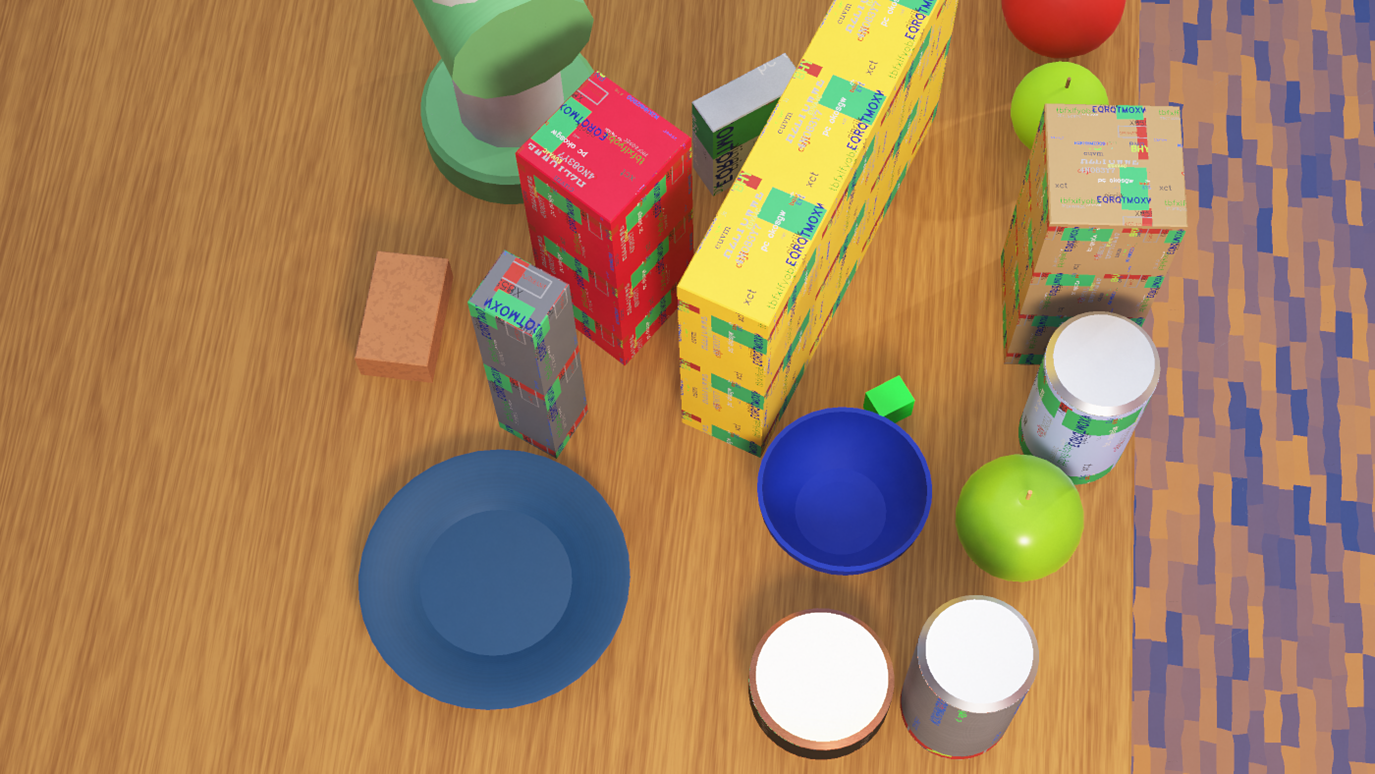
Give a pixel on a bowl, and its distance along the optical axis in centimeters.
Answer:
[844,490], 126.8 centimeters

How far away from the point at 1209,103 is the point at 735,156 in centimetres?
101.7

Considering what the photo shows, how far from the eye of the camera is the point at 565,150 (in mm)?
1143

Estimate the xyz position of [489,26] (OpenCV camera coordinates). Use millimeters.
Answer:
(-113, -207, 1167)

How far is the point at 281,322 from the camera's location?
4.338 ft

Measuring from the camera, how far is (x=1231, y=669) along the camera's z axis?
6.352ft

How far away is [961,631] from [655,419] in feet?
0.90

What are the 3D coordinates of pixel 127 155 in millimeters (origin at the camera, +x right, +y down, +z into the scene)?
(-377, -156, 1372)

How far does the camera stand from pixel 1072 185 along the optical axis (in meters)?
1.13

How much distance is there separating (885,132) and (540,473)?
0.980 ft

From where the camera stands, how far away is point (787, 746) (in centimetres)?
119.1

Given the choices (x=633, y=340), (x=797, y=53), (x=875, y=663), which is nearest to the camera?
(x=875, y=663)

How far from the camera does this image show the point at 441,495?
126.2cm

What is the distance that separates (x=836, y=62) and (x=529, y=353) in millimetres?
241

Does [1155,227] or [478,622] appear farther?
[478,622]

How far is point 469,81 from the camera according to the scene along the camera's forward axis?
3.960ft

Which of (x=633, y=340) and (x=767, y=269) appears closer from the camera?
(x=767, y=269)

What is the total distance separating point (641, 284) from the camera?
1.23 m
